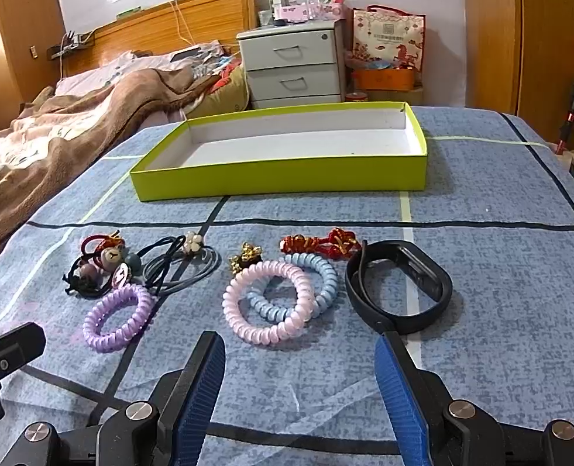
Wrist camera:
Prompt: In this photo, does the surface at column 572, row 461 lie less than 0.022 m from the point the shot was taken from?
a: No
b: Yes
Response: a: No

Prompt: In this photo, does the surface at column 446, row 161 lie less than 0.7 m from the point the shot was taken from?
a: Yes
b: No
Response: a: Yes

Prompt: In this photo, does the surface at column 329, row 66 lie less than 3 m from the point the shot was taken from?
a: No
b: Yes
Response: b: Yes

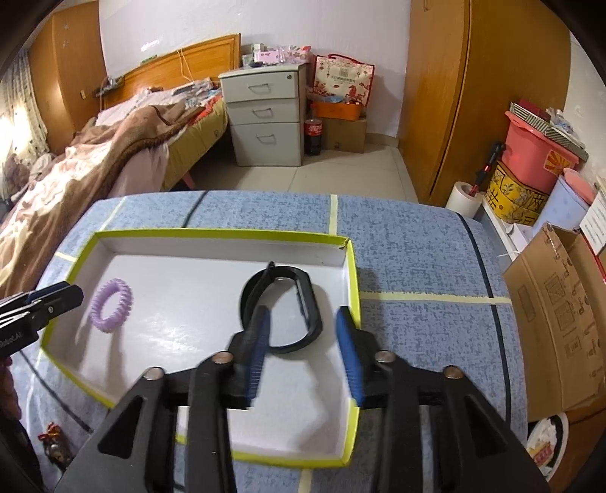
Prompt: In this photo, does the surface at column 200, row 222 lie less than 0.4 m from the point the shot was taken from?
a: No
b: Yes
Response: b: Yes

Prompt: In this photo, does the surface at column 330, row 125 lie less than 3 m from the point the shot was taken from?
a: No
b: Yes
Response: b: Yes

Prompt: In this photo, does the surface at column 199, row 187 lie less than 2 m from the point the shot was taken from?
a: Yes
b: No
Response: a: Yes

